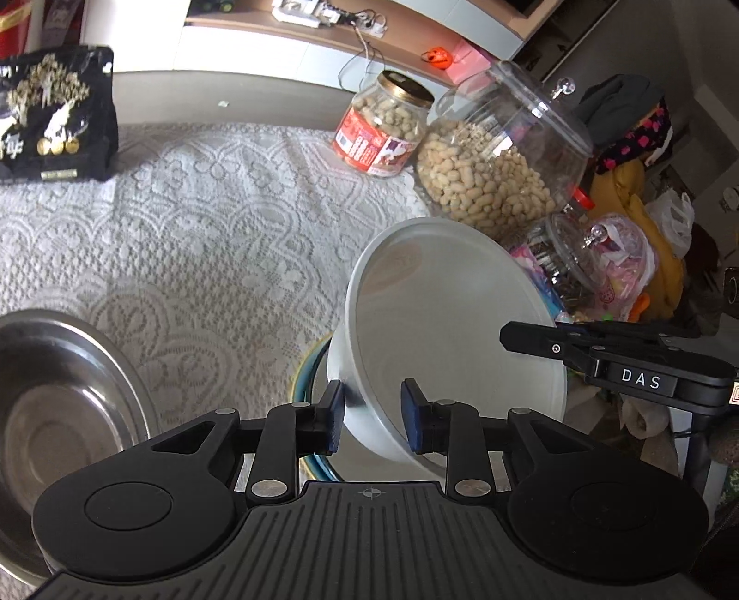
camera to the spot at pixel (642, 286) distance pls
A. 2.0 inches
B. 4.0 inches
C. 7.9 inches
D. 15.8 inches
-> D.
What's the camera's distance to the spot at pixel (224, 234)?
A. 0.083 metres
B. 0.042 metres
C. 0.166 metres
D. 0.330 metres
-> D.
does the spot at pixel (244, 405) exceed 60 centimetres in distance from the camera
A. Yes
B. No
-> B.
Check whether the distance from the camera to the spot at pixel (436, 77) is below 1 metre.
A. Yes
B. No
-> B.
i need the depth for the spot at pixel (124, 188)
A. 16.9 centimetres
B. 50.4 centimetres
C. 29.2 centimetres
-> C.
